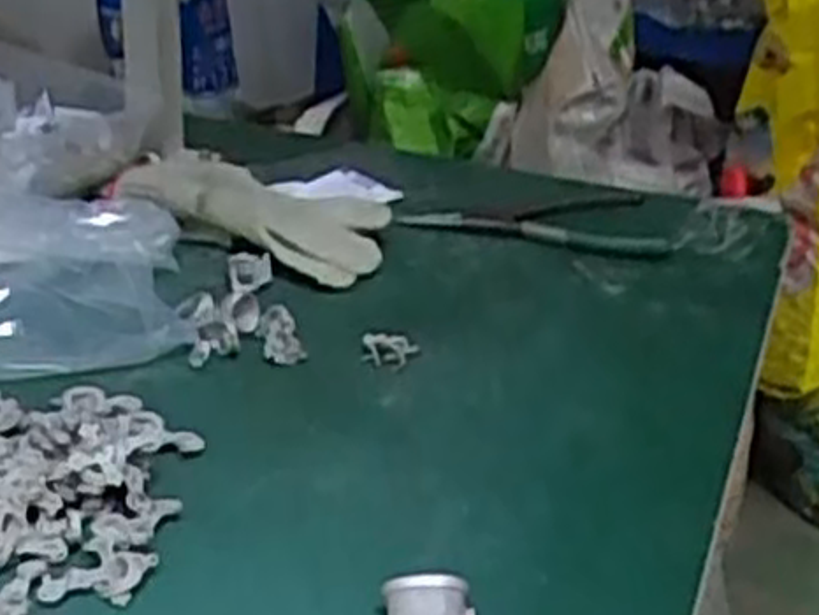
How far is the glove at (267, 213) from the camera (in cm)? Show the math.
Edge pixels: (112, 183), (382, 257)
Actual size ≈ 18.6 cm
Size in the image = √((382 − 112)² + (257 − 183)²) = 280 px
Focal length ≈ 1260 px
Depth = focal length × actual size ÷ size in the image = 1260 × 18.6 ÷ 280 = 83.7 cm
